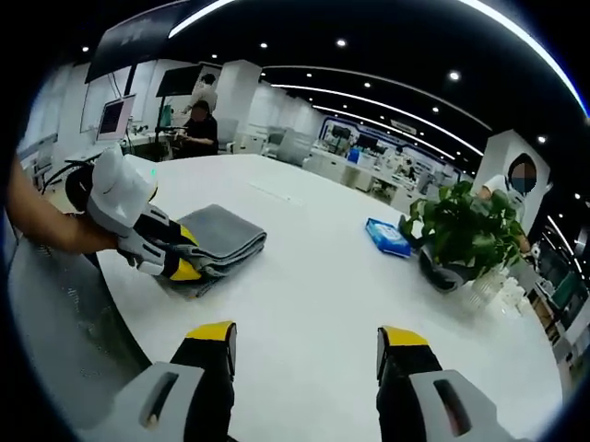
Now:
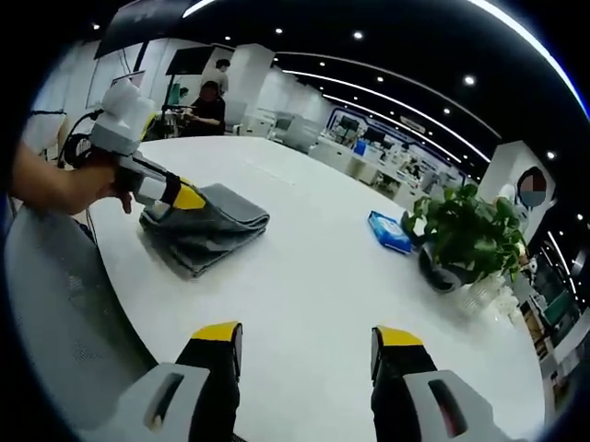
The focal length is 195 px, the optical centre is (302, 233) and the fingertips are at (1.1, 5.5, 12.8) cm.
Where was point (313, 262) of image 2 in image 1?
[313, 275]
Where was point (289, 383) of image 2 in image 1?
[290, 390]
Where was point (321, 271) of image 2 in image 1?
[321, 282]
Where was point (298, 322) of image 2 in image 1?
[299, 332]
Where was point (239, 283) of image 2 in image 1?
[240, 299]
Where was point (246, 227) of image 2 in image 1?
[243, 248]
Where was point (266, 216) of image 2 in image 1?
[264, 234]
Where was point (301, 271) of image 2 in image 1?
[301, 284]
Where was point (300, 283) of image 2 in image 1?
[301, 295]
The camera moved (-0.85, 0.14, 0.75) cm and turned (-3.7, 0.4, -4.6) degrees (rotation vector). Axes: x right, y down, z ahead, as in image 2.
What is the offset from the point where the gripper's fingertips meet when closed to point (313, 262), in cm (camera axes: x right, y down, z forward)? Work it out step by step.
In image 1: (313, 275)
Lens distortion: small
Without the rotation = (313, 275) rotated by (3.7, -0.4, 4.6) degrees = (309, 263)
Parallax in x = 309 - 313 = -4 px, too small to triangulate
Depth ~ 35.9 cm
Right of the camera ~ 2.1 cm
Down from the camera ~ 5.5 cm
Offset = (right, down, depth) - fingertips = (2.1, 5.5, 35.9) - (1.1, 5.5, 12.8) = (1.0, 0.0, 23.1) cm
If I closed now, would that point be between the fingertips? no
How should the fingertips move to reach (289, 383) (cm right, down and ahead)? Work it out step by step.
In image 1: (290, 390)
Lens distortion: too large to triangulate
Depth ~ 17.0 cm
Right of the camera ~ -1.5 cm
Down from the camera ~ 16.9 cm
Offset = (right, down, depth) - fingertips = (-1.5, 16.9, 17.0) - (1.1, 5.5, 12.8) = (-2.6, 11.4, 4.2) cm
If I closed now, would that point be between the fingertips? no
